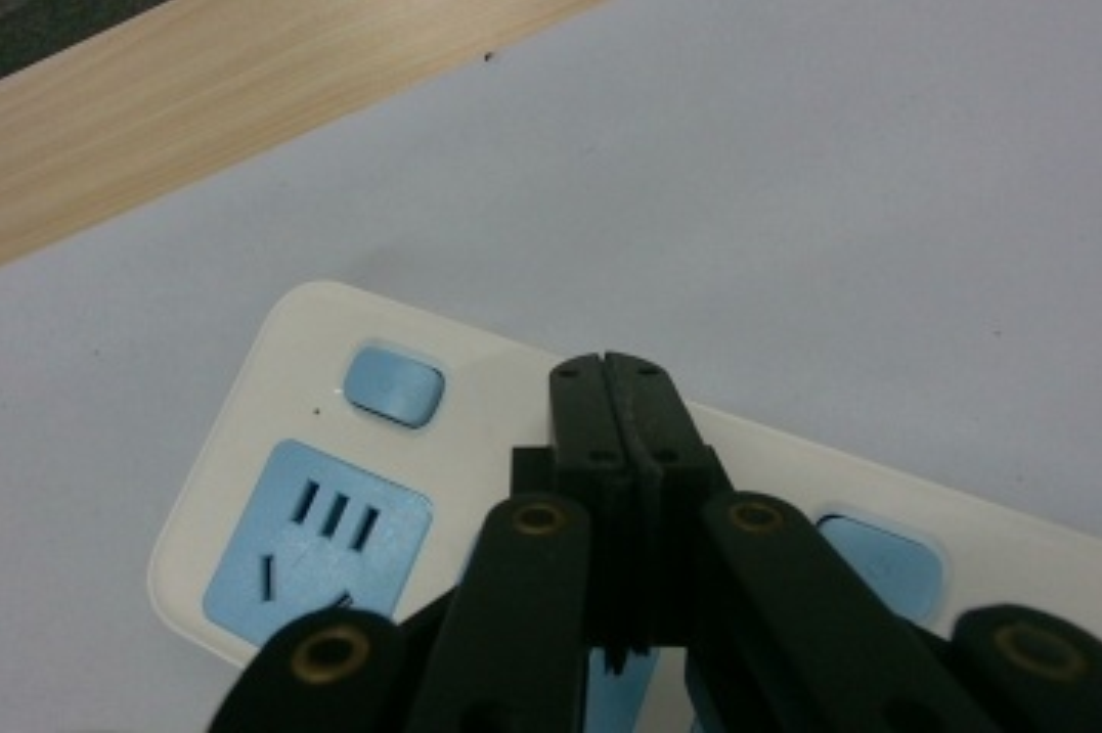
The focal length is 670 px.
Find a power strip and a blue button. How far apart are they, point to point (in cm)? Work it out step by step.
Power strip: at (348, 479), depth ≈ 11.7 cm
Blue button: at (394, 387), depth ≈ 11.9 cm
Offset in the image plane ≈ 1.8 cm
Depth offset = 11.9 - 11.7 = 0.2 cm
Straight-line distance = √(offset in the image plane² + depth offset²) = √(1.8² + 0.2²) = 1.8 cm
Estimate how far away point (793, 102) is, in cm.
15.7
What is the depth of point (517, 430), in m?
0.114
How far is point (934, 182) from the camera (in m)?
0.146
